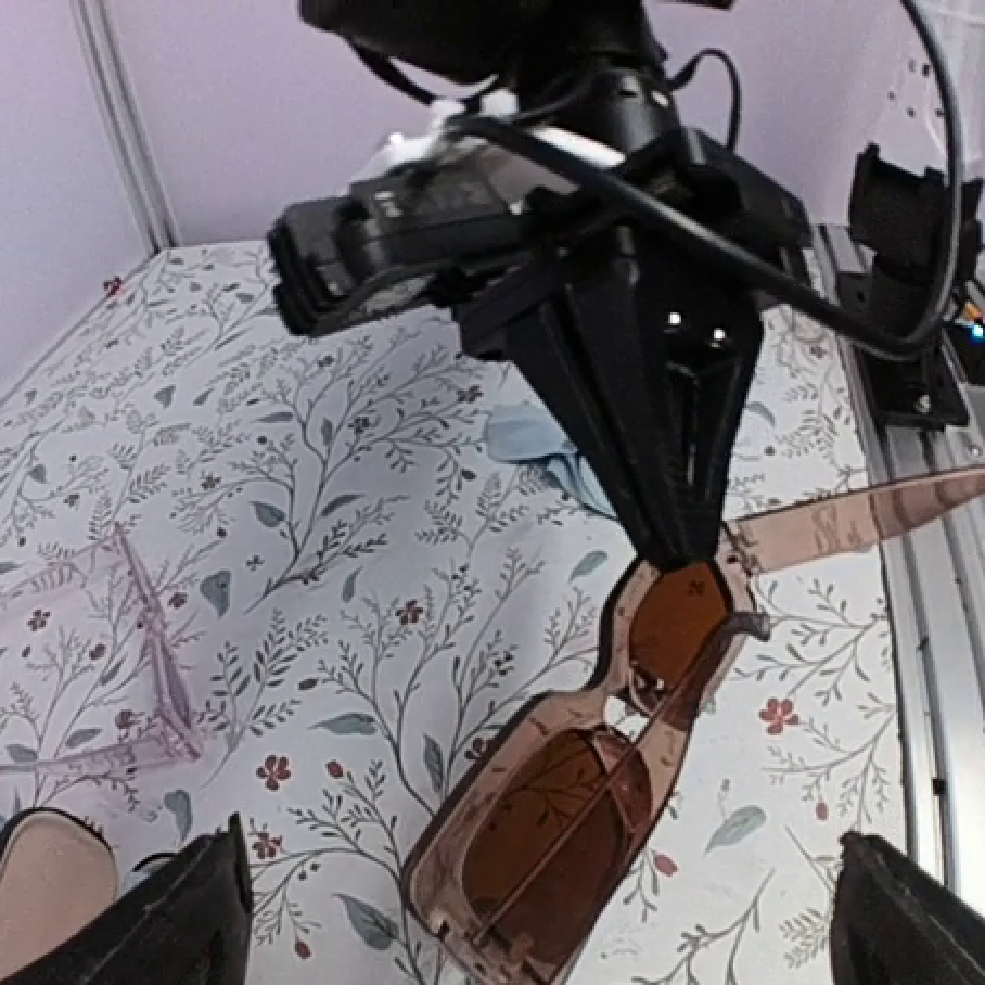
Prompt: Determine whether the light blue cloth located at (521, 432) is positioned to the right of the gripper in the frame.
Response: no

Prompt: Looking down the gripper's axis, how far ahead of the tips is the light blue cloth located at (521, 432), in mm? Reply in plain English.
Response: To be level with the light blue cloth located at (521, 432), the gripper must still advance 360 millimetres.

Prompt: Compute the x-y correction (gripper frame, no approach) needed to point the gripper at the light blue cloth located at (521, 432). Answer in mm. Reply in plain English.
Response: The alignment correction needed for the light blue cloth located at (521, 432) in the tool frame is 10 millimetres to the left and 62 millimetres down.

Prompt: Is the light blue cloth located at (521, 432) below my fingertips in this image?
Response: No.

